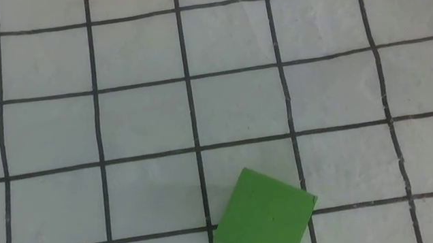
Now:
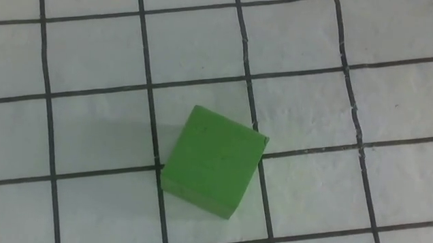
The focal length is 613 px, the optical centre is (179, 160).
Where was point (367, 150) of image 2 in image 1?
[417, 201]
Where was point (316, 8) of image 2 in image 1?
[356, 63]
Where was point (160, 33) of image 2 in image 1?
[206, 97]
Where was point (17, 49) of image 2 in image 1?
[72, 120]
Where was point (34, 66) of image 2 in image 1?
[88, 136]
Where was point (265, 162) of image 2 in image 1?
[315, 218]
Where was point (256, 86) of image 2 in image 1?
[301, 143]
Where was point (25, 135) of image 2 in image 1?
[82, 203]
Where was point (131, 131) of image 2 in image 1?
[182, 194]
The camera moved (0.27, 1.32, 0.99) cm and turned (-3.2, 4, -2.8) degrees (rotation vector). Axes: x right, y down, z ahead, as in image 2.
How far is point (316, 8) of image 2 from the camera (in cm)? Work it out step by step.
In image 1: (356, 63)
Lens distortion: small
Corrected for the turn = (356, 63) rotated by (3.2, -4, 2.8) degrees = (317, 37)
Parallax in y = 37 - 8 = 29 px
Pixels from centre = 37 - 160 = -123 px
Depth = (focal length * move down - pixels from centre * move ahead) / parallax = (613 * 1.32 - (-123) * 0.99) / 29 = (809.16 - (-121.77)) / 29 = 930.93 / 29 = 32.1 cm
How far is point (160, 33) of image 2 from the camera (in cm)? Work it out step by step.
In image 1: (206, 97)
Lens distortion: small
Corrected for the turn = (206, 97) rotated by (3.2, -4, 2.8) degrees = (167, 63)
Parallax in y = 63 - 33 = 30 px
Pixels from centre = 63 - 160 = -97 px
Depth = (focal length * move down - pixels from centre * move ahead) / parallax = (613 * 1.32 - (-97) * 0.99) / 30 = (809.16 - (-96.03)) / 30 = 905.19 / 30 = 30.2 cm
